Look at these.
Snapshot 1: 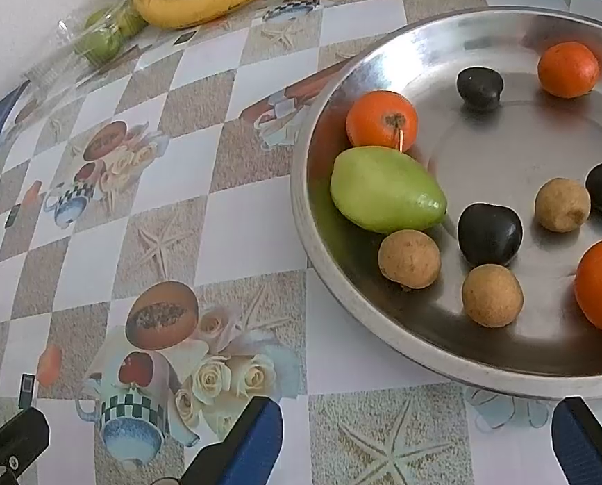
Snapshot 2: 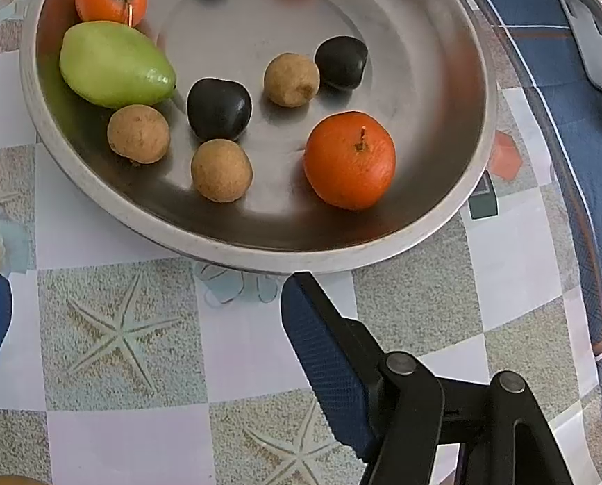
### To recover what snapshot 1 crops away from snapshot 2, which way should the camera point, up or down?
down

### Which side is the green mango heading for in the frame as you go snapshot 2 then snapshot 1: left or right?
right

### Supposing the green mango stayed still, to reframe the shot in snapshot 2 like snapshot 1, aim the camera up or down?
up

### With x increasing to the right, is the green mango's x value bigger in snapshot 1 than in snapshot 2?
yes

